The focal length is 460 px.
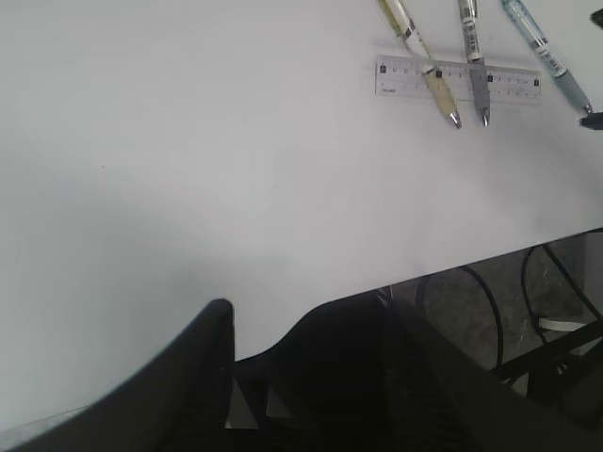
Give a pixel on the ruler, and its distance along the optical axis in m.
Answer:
(401,77), 0.349 m

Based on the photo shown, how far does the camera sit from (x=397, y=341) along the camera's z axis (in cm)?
10.4

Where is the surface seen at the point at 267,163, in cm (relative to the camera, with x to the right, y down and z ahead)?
(-2.4, -3.3, 32.0)

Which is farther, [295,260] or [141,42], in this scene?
[295,260]

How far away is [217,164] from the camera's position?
0.308 metres

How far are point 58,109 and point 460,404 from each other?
0.909 feet

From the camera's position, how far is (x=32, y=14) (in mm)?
266

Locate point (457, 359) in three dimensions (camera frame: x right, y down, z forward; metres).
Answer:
(0.029, 0.028, 0.088)

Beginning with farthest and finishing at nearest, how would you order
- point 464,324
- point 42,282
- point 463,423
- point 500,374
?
1. point 464,324
2. point 500,374
3. point 42,282
4. point 463,423

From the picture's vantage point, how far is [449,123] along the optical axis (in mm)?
368

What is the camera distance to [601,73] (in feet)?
1.366

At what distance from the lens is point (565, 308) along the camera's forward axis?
1.475 metres

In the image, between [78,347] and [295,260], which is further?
[295,260]

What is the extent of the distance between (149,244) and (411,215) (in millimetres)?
195

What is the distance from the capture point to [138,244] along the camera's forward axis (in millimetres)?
295

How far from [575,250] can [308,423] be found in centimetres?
128.6

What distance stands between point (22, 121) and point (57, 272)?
0.090 meters

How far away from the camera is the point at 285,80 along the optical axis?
1.047ft
